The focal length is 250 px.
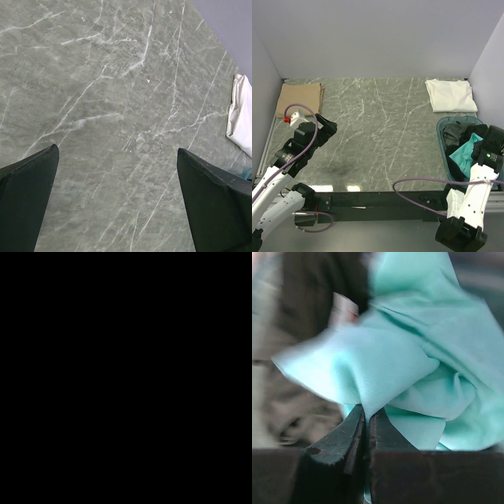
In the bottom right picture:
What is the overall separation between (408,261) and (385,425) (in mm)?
148

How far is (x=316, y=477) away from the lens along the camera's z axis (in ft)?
0.138

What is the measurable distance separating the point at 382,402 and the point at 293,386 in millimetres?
193

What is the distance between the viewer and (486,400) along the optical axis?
6.76 inches

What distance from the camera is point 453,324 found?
0.579ft

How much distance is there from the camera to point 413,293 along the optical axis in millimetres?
201

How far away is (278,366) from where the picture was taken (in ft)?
0.943

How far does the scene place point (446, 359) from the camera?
16.6 centimetres

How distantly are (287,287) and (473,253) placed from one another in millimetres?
193

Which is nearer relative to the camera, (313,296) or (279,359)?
(313,296)

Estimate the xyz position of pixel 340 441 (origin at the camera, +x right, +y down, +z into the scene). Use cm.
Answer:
(-1.3, 2.1, 8.4)

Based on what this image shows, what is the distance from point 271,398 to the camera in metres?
0.299

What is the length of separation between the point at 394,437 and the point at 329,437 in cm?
2.3

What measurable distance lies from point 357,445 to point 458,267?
0.250 metres

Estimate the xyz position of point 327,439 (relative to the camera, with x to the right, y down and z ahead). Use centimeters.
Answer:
(-1.8, 2.1, 8.7)

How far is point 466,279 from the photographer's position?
0.855 feet

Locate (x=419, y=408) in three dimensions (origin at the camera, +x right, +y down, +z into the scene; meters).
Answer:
(0.024, 0.018, 0.145)

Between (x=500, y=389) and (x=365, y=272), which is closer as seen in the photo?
(x=500, y=389)

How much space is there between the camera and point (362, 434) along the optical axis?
94 millimetres

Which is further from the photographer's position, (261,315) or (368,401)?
(261,315)

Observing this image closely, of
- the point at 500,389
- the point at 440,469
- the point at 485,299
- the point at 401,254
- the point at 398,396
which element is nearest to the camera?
the point at 440,469

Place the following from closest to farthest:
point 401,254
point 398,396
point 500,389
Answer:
point 398,396, point 500,389, point 401,254

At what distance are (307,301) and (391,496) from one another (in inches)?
8.90
